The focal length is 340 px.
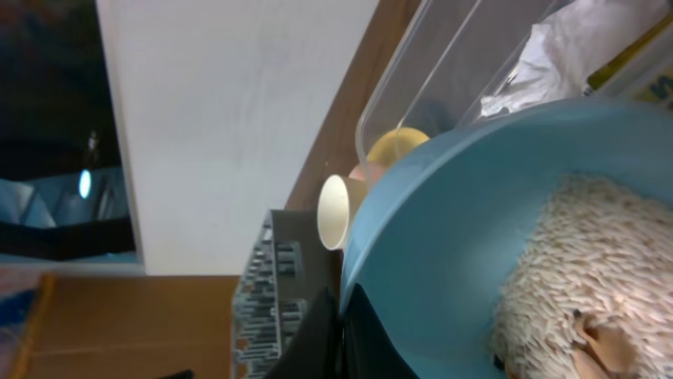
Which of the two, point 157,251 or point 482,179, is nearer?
point 482,179

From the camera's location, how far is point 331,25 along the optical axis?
514 millimetres

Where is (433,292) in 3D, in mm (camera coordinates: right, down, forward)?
(42, 44, 144)

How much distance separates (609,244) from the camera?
13.0 centimetres

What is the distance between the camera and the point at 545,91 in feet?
0.710

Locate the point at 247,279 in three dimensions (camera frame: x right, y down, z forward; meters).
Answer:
(-0.196, 0.209, 0.779)

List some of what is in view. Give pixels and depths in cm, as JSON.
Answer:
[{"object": "pale cup", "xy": [334, 212], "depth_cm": 36.5}, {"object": "bowl", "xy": [463, 242], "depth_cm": 14.1}]

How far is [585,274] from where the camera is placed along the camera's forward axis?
134mm

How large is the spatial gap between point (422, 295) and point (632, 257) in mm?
79

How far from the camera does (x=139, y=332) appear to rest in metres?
1.030

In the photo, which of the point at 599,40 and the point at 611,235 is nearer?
the point at 611,235

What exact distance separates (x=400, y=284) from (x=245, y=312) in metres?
0.745

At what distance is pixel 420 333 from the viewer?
14.3 centimetres

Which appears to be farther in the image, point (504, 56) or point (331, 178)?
point (331, 178)

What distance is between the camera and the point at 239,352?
0.811 m

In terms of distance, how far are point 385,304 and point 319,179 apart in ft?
1.759

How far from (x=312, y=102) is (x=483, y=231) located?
1.730 ft

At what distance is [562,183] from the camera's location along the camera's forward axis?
0.134m
